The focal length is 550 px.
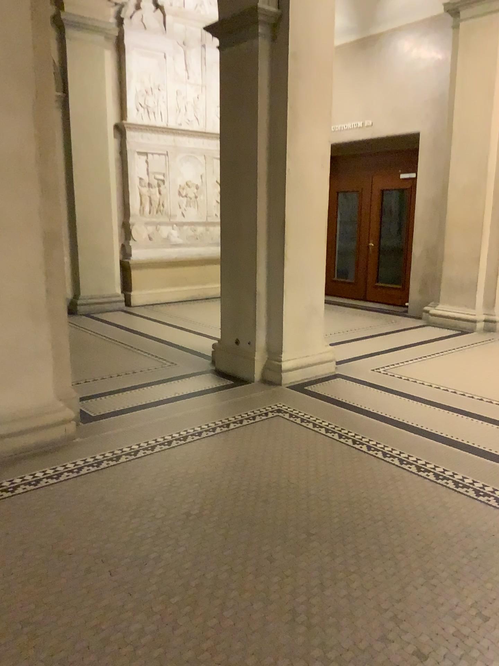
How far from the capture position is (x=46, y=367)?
12.2 feet

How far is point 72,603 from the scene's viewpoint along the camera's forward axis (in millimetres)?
2170

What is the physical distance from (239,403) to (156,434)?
0.85m

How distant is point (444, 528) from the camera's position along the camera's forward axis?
8.88 ft

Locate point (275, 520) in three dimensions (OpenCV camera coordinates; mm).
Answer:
(136, 977, 2779)

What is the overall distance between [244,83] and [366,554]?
3.81 m

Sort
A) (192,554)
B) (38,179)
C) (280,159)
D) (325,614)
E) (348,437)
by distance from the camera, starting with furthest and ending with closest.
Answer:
(280,159), (348,437), (38,179), (192,554), (325,614)

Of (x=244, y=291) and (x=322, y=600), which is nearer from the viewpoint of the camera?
(x=322, y=600)

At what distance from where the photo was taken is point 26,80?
340 centimetres

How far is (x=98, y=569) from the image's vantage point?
237 cm

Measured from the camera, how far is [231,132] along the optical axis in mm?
4867

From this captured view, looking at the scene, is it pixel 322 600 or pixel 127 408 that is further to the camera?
pixel 127 408

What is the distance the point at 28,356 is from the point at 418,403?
2963 millimetres

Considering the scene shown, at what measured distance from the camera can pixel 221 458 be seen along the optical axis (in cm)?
349

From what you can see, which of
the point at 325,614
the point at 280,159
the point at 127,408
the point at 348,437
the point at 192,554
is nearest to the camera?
the point at 325,614

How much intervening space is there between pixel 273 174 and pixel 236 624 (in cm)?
366

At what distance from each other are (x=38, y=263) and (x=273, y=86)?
98.5 inches

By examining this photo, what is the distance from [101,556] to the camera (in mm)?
2461

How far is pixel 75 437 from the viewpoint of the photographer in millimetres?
3760

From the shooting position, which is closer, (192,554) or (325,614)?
(325,614)

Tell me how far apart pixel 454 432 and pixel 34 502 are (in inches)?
109

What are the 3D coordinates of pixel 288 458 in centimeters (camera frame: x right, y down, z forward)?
(25, 84, 351)

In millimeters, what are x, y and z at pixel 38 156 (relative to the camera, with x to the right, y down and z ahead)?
(-1318, -1066, 3482)
